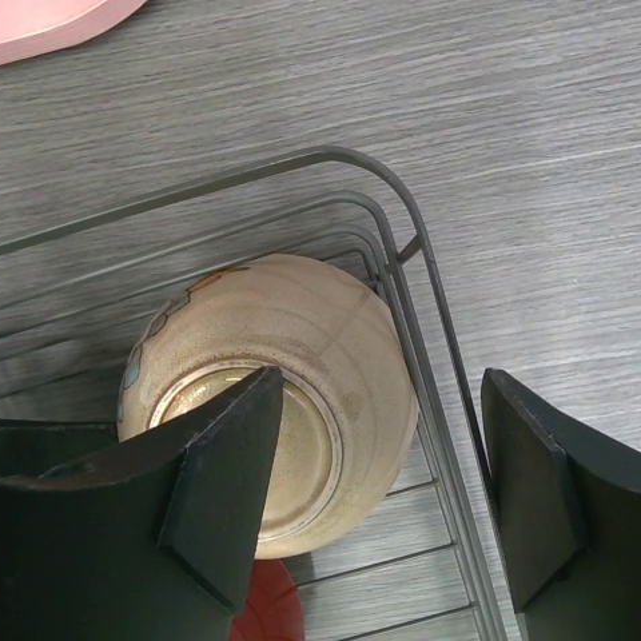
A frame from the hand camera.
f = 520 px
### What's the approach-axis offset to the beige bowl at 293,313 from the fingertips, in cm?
The beige bowl at 293,313: 1.7 centimeters.

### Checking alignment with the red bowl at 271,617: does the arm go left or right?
It's left for the red bowl at 271,617.

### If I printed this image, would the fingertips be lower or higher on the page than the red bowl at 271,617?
The fingertips are higher in the image.

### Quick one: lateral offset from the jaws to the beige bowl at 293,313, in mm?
25 millimeters to the left, approximately.

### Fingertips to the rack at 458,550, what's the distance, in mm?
The gap is 143 millimeters.

